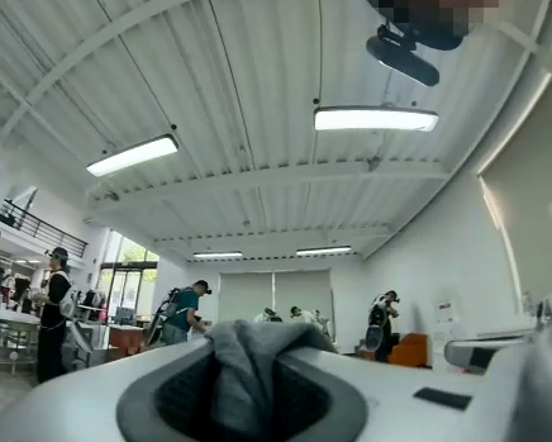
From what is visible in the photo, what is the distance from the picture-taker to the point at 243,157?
2.256 meters

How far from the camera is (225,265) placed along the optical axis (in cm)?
538.3

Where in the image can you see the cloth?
[241,388]

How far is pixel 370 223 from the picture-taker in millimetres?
4038

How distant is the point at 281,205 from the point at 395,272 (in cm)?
308.0

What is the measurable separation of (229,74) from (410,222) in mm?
3948

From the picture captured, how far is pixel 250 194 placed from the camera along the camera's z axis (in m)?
2.930

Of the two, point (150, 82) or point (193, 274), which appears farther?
point (193, 274)

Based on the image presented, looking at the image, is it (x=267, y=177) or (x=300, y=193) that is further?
(x=300, y=193)

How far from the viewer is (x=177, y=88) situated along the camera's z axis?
4.565ft

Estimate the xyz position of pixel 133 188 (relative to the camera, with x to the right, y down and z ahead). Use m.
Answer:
(-2.152, -0.569, 2.437)

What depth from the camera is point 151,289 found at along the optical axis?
14.686ft

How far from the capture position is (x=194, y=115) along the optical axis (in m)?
1.668

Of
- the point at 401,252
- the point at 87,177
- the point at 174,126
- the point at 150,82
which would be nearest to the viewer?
the point at 150,82

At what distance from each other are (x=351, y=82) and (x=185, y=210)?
299.9 centimetres

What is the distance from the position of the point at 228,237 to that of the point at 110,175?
271.8 centimetres

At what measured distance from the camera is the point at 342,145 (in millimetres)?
2200

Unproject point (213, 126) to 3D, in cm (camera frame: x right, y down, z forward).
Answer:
(-60.6, -99.4, 181.5)
